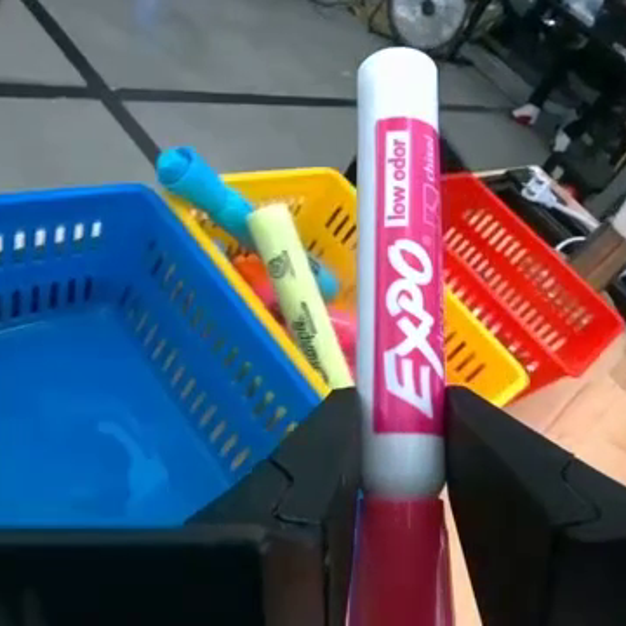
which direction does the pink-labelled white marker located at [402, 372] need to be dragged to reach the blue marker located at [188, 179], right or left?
Left.
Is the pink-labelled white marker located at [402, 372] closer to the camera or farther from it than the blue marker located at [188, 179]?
Closer.
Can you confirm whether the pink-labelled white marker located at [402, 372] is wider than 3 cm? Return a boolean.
False
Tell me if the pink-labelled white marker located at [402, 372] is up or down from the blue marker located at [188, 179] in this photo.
Down.
